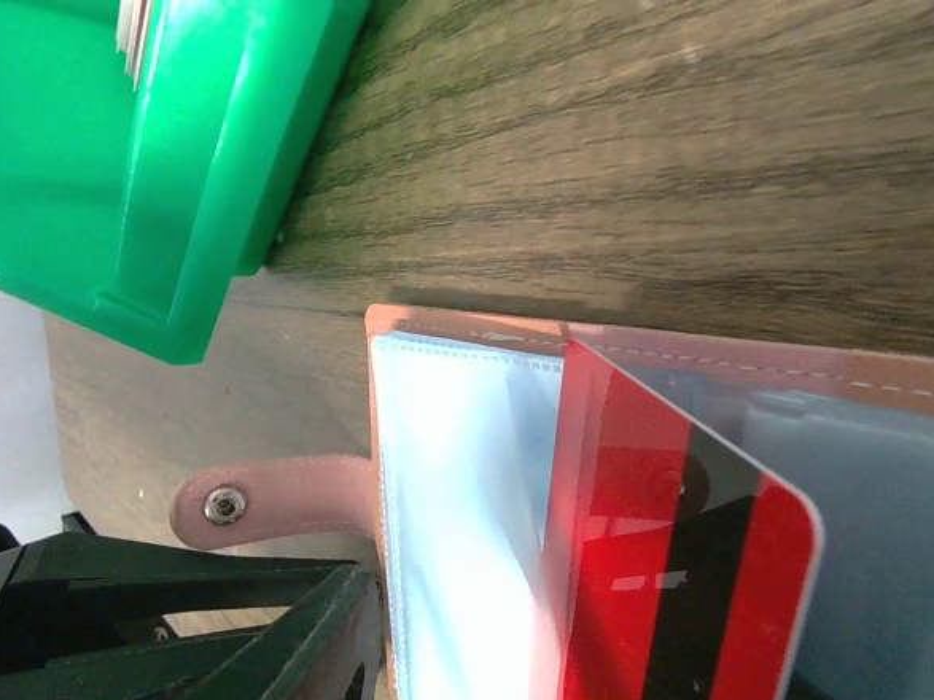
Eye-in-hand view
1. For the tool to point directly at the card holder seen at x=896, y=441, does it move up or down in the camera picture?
Up
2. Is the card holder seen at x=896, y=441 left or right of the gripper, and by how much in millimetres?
Right: 45 millimeters
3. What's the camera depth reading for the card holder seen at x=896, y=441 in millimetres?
72 millimeters
